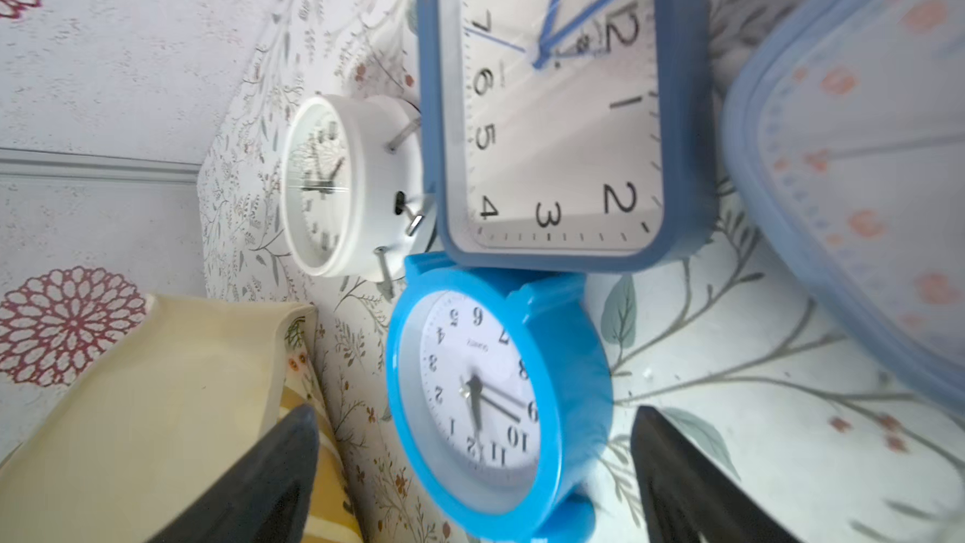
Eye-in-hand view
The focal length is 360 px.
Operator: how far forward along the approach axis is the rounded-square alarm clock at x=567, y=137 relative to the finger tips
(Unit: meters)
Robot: 0.07 meters
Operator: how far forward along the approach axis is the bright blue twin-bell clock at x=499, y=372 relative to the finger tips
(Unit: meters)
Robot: 0.05 meters
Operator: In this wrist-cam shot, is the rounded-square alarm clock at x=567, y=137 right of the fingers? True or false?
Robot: True
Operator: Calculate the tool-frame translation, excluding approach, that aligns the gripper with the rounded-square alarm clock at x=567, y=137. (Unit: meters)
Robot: 0.03 meters right, 0.06 meters up
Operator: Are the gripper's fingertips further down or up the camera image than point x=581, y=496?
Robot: Up
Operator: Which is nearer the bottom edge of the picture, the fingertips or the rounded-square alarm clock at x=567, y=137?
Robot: The fingertips
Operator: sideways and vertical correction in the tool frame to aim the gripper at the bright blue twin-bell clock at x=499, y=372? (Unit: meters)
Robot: 0.01 meters right, 0.04 meters down
